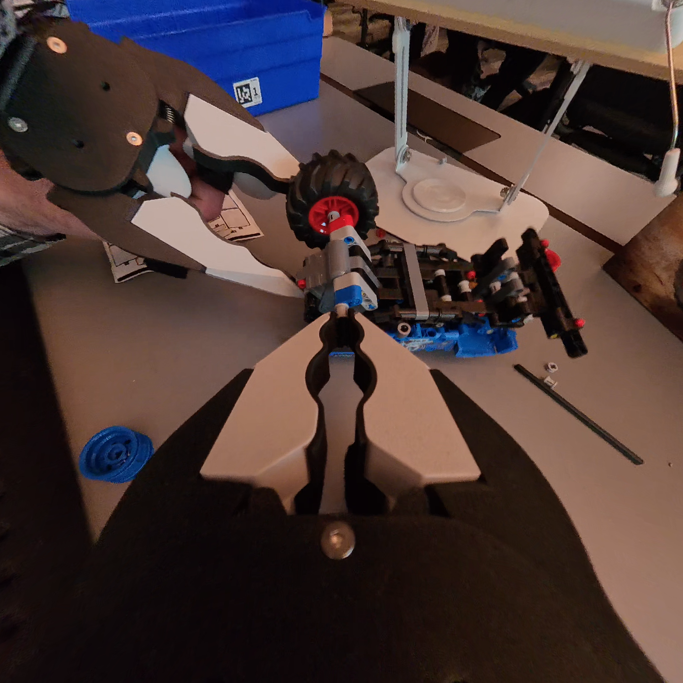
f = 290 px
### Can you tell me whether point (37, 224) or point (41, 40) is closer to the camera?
Should be point (41, 40).

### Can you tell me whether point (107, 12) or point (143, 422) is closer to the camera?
Should be point (143, 422).

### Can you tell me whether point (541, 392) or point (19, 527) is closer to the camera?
Should be point (19, 527).

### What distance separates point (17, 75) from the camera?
Roughly 12.3 cm.

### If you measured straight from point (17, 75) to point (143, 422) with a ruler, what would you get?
Somewhere around 18.7 cm.

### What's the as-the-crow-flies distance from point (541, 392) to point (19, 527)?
Somewhere around 33.5 cm.

